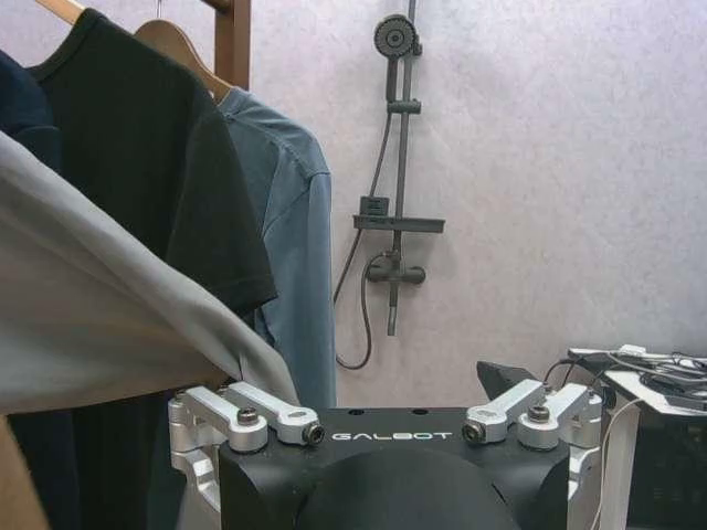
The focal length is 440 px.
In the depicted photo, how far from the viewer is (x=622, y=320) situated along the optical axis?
4.640 feet

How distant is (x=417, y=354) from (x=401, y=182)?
578 mm

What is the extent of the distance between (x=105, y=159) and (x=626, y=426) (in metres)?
1.339

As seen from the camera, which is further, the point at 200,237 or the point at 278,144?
the point at 278,144

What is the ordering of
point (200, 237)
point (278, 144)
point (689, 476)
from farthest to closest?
point (689, 476)
point (278, 144)
point (200, 237)

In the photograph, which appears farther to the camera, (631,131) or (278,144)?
(631,131)

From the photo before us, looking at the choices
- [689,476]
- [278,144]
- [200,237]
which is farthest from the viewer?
[689,476]

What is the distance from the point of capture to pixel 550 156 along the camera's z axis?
139.1 cm

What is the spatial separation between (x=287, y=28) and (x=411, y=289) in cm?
96.0

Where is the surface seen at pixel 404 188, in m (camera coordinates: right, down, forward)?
(0.163, -0.272, 1.444)

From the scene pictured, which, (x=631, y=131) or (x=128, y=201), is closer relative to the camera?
(x=128, y=201)

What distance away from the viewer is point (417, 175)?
143.5cm

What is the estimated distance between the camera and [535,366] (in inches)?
57.18

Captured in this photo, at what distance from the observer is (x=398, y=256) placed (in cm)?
139.6

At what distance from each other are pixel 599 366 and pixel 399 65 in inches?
42.24

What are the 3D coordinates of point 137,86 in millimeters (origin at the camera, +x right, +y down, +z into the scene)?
(-172, -145, 341)

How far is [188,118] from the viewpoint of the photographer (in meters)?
0.334

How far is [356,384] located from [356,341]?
0.153m

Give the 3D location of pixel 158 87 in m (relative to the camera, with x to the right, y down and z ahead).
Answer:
(-0.154, -0.143, 0.338)

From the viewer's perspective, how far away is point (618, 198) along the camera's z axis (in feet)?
4.539

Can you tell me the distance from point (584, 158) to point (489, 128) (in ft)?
1.034

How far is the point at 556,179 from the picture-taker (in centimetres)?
139.6

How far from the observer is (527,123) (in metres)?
1.389
